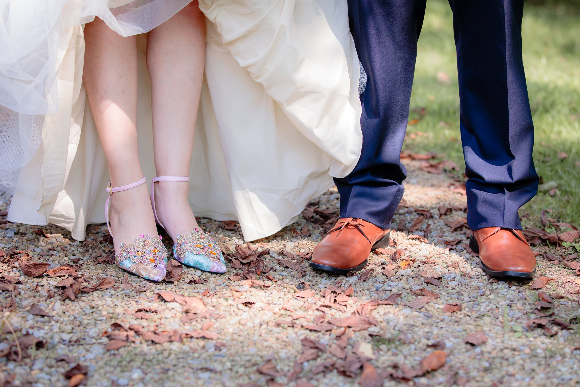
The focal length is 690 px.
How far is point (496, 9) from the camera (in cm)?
122.5
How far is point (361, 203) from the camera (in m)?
1.348
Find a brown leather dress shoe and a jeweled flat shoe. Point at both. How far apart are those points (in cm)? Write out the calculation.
Brown leather dress shoe: at (348, 246), depth ≈ 127.9 cm
Jeweled flat shoe: at (142, 248), depth ≈ 126.3 cm
Offset in the image plane ≈ 37.9 cm
Depth offset = 127.9 − 126.3 = 1.6 cm
Straight-line distance = √(offset in the image plane² + depth offset²) = √(37.9² + 1.6²) = 37.9 cm
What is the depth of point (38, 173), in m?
1.264
